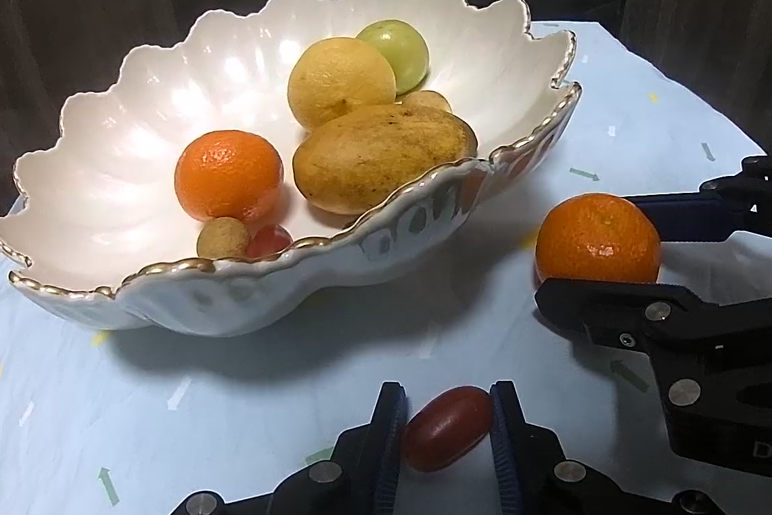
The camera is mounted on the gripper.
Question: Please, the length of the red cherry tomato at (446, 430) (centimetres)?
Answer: 3.1

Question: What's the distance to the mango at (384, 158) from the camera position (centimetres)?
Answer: 14.7

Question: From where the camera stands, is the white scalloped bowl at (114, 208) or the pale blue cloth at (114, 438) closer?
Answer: pale blue cloth

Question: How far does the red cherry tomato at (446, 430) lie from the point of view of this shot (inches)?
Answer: 4.3

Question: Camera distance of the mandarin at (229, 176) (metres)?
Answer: 0.137

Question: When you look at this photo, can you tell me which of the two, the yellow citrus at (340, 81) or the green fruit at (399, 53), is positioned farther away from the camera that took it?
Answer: green fruit

